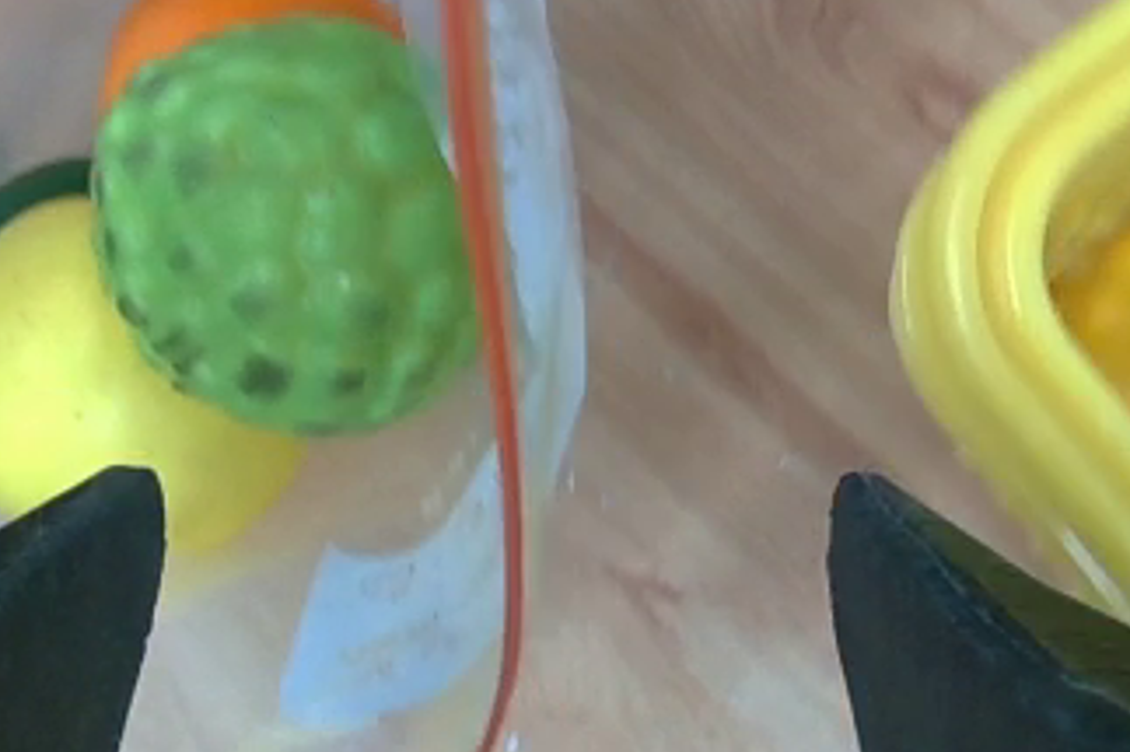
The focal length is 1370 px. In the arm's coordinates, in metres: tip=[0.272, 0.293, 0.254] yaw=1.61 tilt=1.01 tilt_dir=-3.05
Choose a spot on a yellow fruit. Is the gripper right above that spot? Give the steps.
Yellow fruit: at (57, 400)
Spot straight below the gripper: (591, 516)
Gap right in the picture ~ -0.098 m
Gap up in the picture ~ 0.022 m
Picture right, in the arm's axes = (cos(yaw), sin(yaw)) = (cos(1.61), sin(1.61)) = (-0.039, 0.999)
Picture up, in the arm's axes = (-sin(yaw), cos(yaw)) = (-0.999, -0.039)
Move = gap right * picture right + gap up * picture up = -0.098 * (-0.039, 0.999) + 0.022 * (-0.999, -0.039) = (-0.018, -0.099) m
New position = tip + move = (0.272, 0.293) + (-0.018, -0.099) = (0.254, 0.194) m
Length of the move = sqrt((-0.018)**2 + (-0.099)**2) = 0.101 m
Lined up (within 0.02 m)? 0.101 >= 0.02, so no
